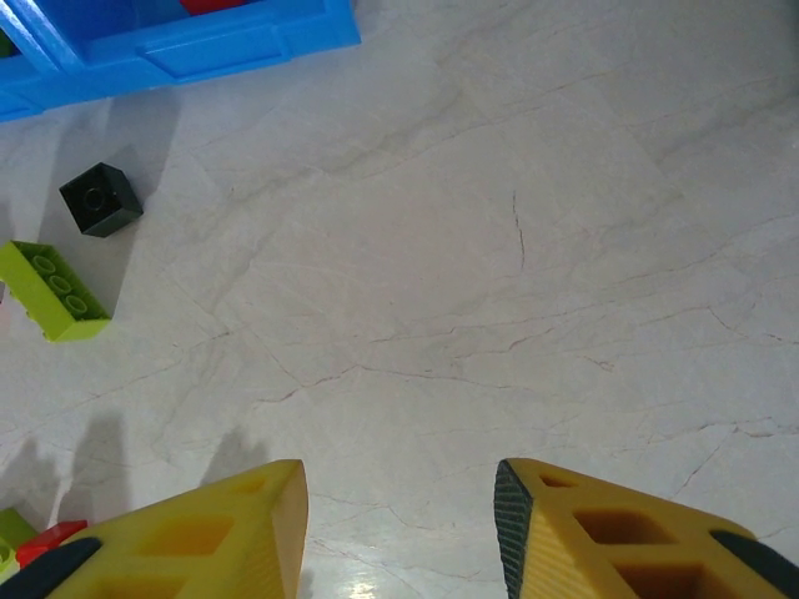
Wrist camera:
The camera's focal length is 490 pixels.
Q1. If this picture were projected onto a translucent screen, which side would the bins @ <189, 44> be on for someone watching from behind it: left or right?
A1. right

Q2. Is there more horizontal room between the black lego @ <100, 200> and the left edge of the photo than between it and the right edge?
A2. no

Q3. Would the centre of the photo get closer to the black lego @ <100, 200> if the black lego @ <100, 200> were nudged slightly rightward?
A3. yes

